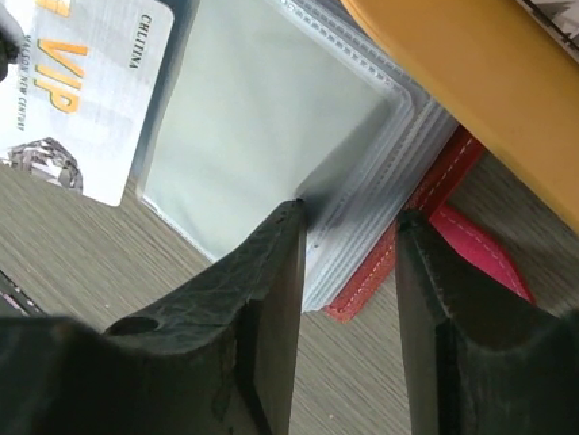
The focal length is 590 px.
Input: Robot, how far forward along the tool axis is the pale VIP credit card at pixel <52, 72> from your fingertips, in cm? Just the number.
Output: 3
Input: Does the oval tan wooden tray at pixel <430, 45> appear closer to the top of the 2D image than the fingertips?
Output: yes
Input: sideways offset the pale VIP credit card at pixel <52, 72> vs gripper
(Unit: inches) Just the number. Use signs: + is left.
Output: +3
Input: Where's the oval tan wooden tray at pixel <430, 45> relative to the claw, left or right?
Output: right
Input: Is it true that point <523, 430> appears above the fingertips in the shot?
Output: no
